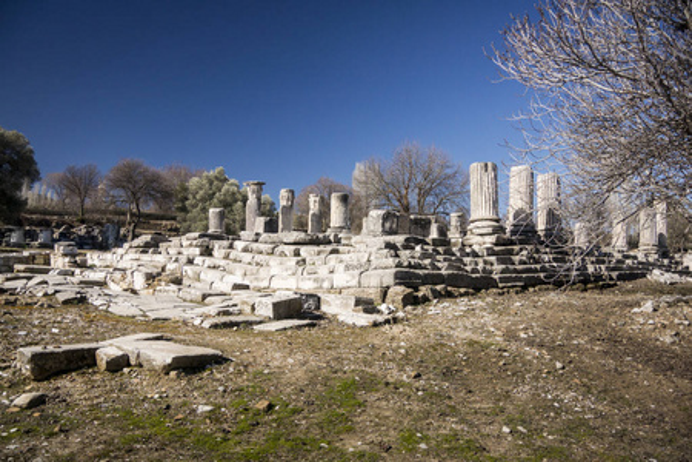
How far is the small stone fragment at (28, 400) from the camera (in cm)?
334.4
